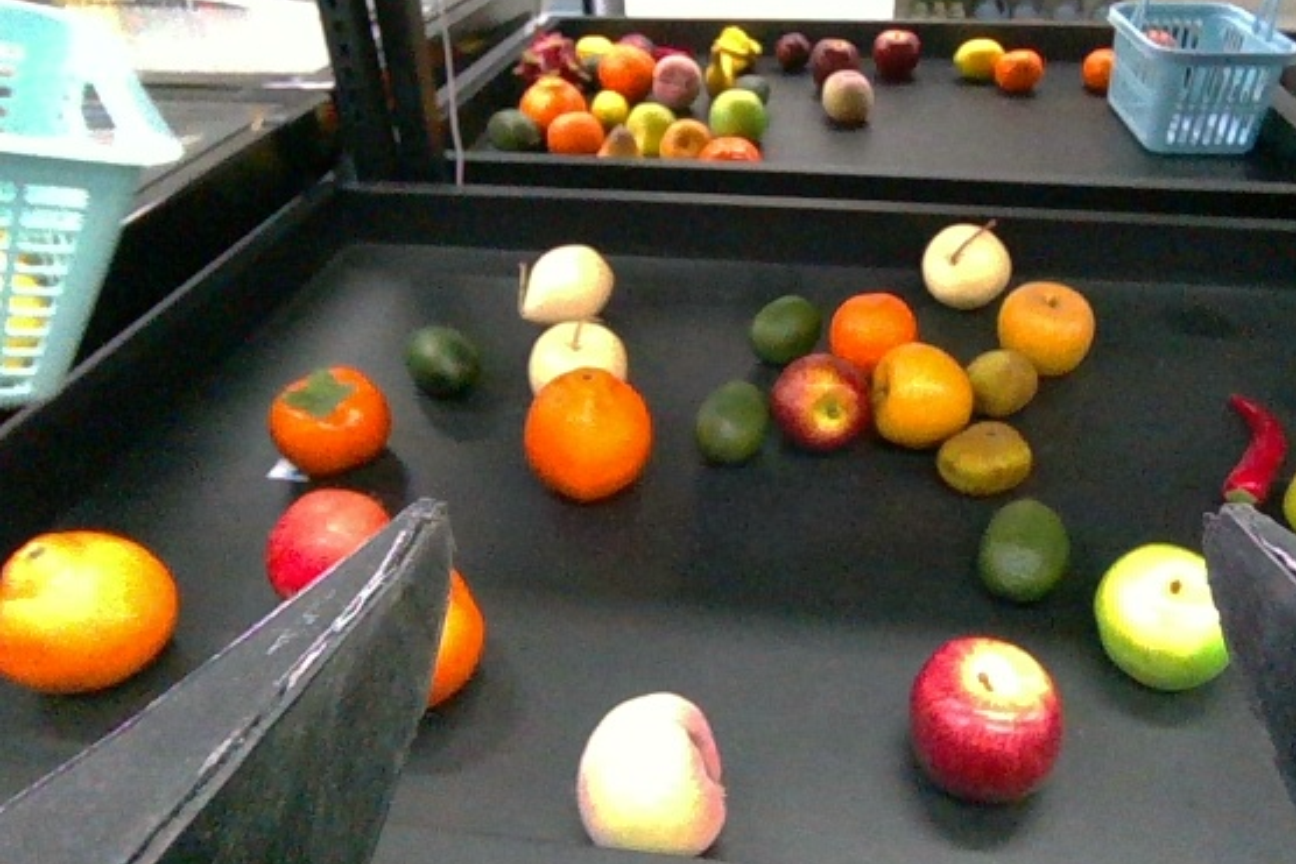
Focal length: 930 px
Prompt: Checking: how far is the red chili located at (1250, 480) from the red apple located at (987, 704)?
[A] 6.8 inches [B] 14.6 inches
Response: B

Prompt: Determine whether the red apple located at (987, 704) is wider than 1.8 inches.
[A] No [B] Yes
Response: B

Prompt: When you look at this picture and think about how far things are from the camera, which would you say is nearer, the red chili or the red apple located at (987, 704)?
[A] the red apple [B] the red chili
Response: A

